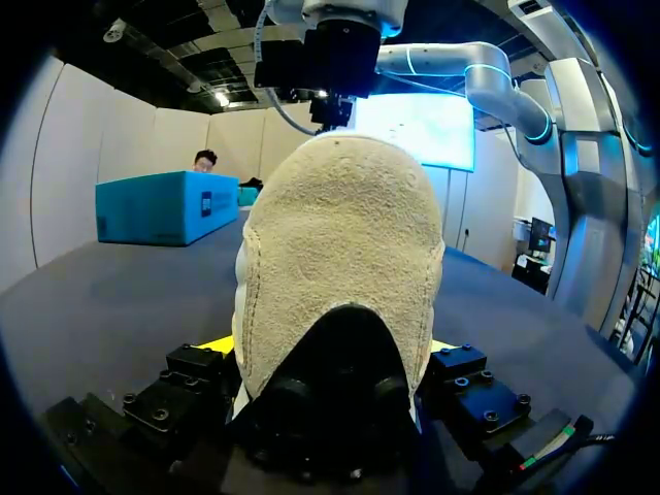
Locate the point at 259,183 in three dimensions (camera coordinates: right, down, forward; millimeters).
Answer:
(-626, -633, 1853)

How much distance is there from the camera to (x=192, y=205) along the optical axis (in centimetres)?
35.6

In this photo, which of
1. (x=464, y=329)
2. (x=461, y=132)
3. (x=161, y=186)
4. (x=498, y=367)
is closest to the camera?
(x=498, y=367)

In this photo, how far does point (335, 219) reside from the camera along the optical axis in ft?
0.21

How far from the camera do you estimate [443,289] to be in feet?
0.88

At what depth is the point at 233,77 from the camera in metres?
3.38

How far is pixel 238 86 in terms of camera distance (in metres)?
3.70

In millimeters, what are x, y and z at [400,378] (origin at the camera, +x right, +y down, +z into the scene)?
(21, 37, 53)

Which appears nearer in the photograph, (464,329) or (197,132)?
(464,329)

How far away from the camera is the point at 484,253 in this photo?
2198 millimetres

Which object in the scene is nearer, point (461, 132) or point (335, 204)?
point (335, 204)

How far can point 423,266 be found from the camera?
66mm

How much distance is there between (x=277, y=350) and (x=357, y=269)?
0.109 feet

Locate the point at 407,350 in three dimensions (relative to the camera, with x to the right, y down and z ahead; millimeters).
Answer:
(25, 31, 61)

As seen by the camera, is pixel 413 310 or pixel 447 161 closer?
pixel 413 310

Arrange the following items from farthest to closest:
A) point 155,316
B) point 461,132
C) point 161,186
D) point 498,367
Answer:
1. point 461,132
2. point 161,186
3. point 155,316
4. point 498,367

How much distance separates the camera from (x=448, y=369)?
0.198 feet

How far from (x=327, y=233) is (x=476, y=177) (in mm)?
2742

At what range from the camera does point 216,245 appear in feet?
1.22

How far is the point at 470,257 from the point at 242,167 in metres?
2.53

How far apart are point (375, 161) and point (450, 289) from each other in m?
0.27

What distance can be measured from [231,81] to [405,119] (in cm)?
449.8

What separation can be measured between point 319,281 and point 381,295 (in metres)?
0.02
